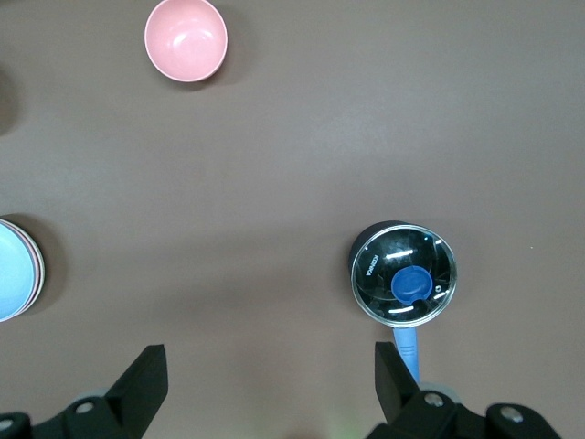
Where along the depth axis is the point at (53, 400), counting from the camera? Roughly is fine. Don't use digits.
seventy-three centimetres

Where along the depth axis is the blue plate at (15, 270), counting from the camera? Roughly is fine. Don't use digits.
sixty-five centimetres

Where along the depth axis is the point at (484, 226), counting from the camera? Roughly is fine. Don't use digits.
sixty-five centimetres

